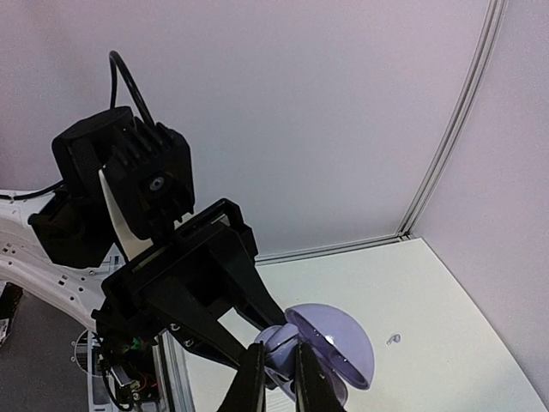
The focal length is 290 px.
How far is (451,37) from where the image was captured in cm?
48.7

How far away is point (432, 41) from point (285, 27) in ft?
1.080

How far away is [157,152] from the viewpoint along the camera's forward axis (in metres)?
0.106

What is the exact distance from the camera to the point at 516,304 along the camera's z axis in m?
0.502

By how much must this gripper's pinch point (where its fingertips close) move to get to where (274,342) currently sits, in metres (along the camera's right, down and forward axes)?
(-0.002, -0.004, 0.004)

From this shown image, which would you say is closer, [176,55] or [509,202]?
[176,55]

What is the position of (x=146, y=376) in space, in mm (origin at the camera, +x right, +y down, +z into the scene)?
(-202, 267, 372)

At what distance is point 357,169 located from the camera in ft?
2.095

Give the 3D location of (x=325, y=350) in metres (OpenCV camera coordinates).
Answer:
(0.019, 0.055, 0.101)

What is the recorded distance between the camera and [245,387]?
0.066 meters

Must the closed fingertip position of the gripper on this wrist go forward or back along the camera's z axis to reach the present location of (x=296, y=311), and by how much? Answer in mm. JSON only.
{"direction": "forward", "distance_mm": 19}

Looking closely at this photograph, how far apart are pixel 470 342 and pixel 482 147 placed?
0.467 metres

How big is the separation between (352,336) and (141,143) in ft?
0.366

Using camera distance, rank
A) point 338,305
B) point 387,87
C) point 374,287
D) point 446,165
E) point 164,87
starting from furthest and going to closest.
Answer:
point 446,165, point 374,287, point 338,305, point 387,87, point 164,87

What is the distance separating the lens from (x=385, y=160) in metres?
0.653

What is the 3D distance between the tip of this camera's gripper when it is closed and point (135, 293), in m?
0.089

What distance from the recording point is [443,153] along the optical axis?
68.5 cm

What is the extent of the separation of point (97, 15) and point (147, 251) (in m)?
0.360

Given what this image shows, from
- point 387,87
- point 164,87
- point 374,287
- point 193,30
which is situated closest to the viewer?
point 193,30

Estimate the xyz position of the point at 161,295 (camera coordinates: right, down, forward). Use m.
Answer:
(-0.058, 0.046, 0.137)

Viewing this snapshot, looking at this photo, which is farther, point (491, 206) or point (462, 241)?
point (462, 241)

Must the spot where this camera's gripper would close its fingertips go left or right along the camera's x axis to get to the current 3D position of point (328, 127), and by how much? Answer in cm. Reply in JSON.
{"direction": "right", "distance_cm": 9.9}

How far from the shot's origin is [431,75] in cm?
53.7

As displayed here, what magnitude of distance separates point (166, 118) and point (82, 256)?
0.918 feet

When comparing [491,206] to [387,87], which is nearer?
[387,87]

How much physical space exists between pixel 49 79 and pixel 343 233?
73.5cm

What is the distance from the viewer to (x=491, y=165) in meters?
0.566
